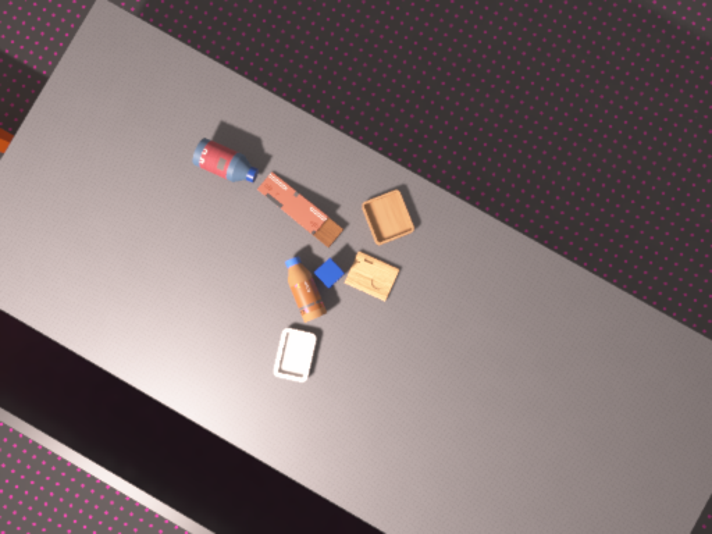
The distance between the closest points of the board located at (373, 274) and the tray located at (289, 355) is 12.1 cm.
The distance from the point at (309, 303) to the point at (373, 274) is 14.5 cm.
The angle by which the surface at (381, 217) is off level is 0°.
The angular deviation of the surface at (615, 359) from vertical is 90°.
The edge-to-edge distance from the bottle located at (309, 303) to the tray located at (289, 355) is 1.9 cm.
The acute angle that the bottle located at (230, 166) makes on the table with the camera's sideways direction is 24°.
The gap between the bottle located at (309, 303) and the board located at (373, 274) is 5.6 cm.
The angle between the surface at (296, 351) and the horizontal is 0°.
